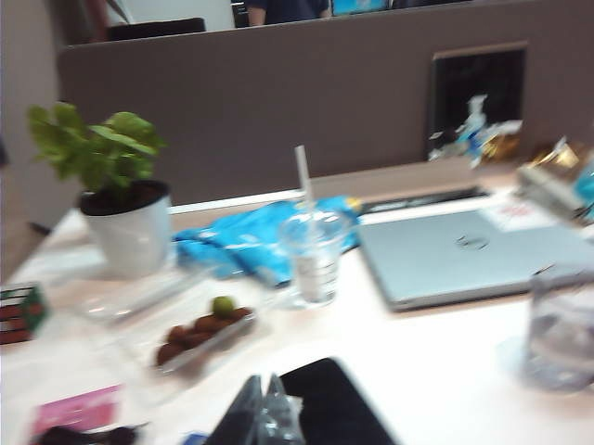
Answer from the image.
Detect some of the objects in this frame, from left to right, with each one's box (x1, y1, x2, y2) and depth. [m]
rubik's cube: [0, 283, 48, 344], 0.548 m
potted green plant: [28, 102, 171, 277], 0.611 m
pink packet: [32, 385, 121, 436], 0.447 m
plastic tray of fruit: [107, 276, 268, 401], 0.480 m
blue plastic bag: [174, 196, 358, 286], 0.676 m
clear plastic cup: [279, 211, 350, 307], 0.512 m
black smartphone: [280, 358, 396, 445], 0.406 m
silver laptop: [357, 210, 594, 311], 0.616 m
hand sanitizer bottle: [458, 95, 487, 167], 0.911 m
gold foil wrapper: [481, 134, 520, 163], 0.939 m
clear plastic cup: [525, 265, 594, 390], 0.400 m
gold foil wrapper: [531, 141, 593, 182], 0.809 m

